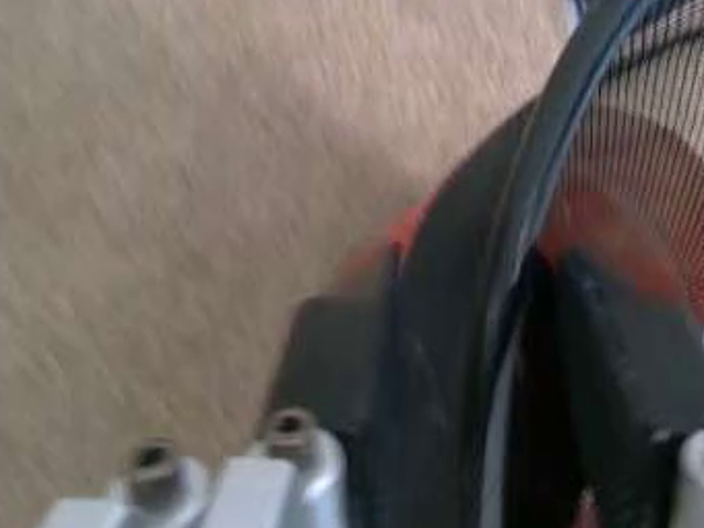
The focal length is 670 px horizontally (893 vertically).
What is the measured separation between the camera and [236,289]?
0.364m

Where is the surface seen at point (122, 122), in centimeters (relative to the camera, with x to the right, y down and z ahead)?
(-11.5, -5.4, 35.9)

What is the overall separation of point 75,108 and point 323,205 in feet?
0.423

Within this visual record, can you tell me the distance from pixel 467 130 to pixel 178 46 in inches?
6.67

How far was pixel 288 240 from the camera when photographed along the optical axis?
37.4 cm

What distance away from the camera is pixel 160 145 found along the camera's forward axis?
0.362 meters

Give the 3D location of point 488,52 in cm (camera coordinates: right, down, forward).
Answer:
(8.7, -10.1, 42.2)

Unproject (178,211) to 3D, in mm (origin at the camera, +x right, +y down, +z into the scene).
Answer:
(-88, -20, 360)

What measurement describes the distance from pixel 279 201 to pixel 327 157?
0.034 metres

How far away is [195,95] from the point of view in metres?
0.370

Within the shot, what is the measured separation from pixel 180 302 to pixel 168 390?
34 mm

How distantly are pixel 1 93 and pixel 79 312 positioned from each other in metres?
0.087

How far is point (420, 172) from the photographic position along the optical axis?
1.315 feet

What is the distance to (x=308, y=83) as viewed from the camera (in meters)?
0.388

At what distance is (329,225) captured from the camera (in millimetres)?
381

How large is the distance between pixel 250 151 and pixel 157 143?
0.047 meters

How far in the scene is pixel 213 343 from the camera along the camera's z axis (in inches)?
14.12

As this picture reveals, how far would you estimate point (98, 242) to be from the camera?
348mm
